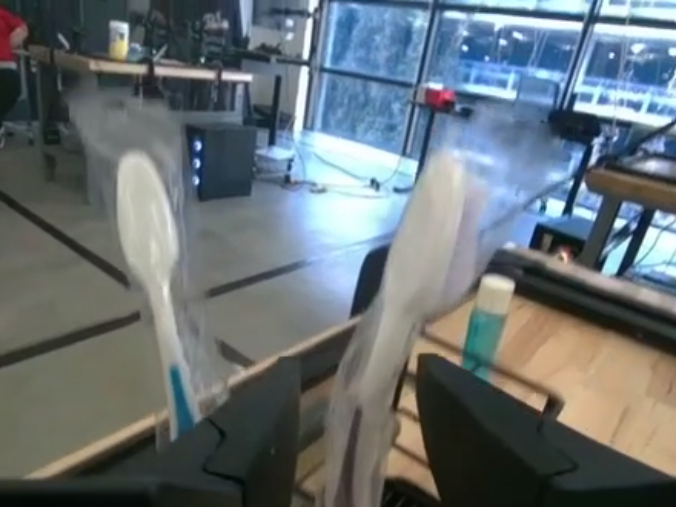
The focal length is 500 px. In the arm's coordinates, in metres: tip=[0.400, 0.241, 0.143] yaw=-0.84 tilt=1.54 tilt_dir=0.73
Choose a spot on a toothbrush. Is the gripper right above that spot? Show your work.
Toothbrush: at (146, 220)
Where the gripper would land: (360, 383)
Error right in the picture ≈ -0.055 m
Error up in the picture ≈ 0.021 m
Picture right, in the arm's axes = (cos(yaw), sin(yaw)) = (cos(-0.84), sin(-0.84)) = (0.667, -0.745)
Picture up, in the arm's axes = (-sin(yaw), cos(yaw)) = (0.745, 0.667)
Move = error right · picture right + error up · picture up = -0.055 · (0.667, -0.745) + 0.021 · (0.745, 0.667) = (-0.021, 0.055) m
Goal = tip + move = (0.400, 0.241) + (-0.021, 0.055) = (0.379, 0.296) m
Distance to move = √((-0.021)² + 0.055²) = 0.059 m
Lined up (within 0.02 m)? 0.059 ≥ 0.02, so no
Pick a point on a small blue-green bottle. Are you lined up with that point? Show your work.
Small blue-green bottle: at (490, 308)
Where the gripper would land: (360, 383)
Error right in the picture ≈ 0.120 m
Error up in the picture ≈ 0.218 m
Picture right, in the arm's axes = (cos(yaw), sin(yaw)) = (cos(-0.84), sin(-0.84)) = (0.667, -0.745)
Picture up, in the arm's axes = (-sin(yaw), cos(yaw)) = (0.745, 0.667)
Move = error right · picture right + error up · picture up = 0.120 · (0.667, -0.745) + 0.218 · (0.745, 0.667) = (0.242, 0.056) m
Goal = tip + move = (0.400, 0.241) + (0.242, 0.056) = (0.642, 0.297) m
Distance to move = √(0.242² + 0.056²) = 0.248 m
Lined up (within 0.02 m)? 0.248 ≥ 0.02, so no
